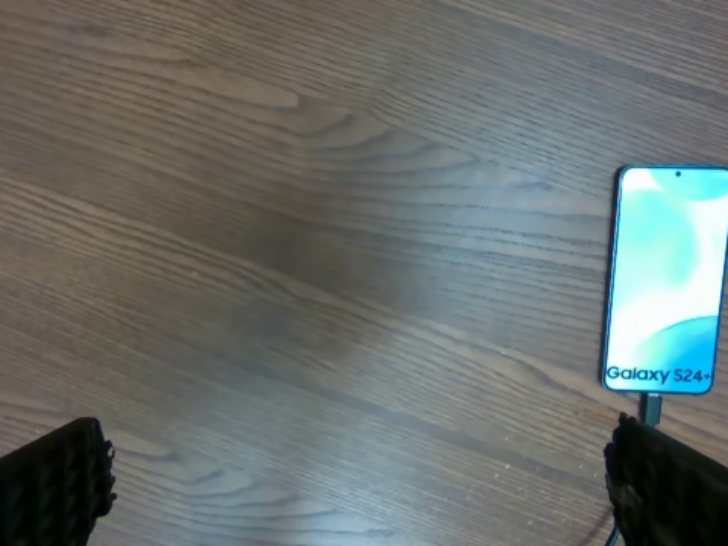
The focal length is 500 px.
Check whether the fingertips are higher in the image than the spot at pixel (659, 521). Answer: Yep.
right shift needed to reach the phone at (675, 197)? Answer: Yep.
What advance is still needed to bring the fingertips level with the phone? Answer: About 24.7 centimetres.
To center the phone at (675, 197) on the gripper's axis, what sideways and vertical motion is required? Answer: Right: 22.2 centimetres; down: 2.6 centimetres.
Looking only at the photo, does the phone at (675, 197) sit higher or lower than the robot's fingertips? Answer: Higher.
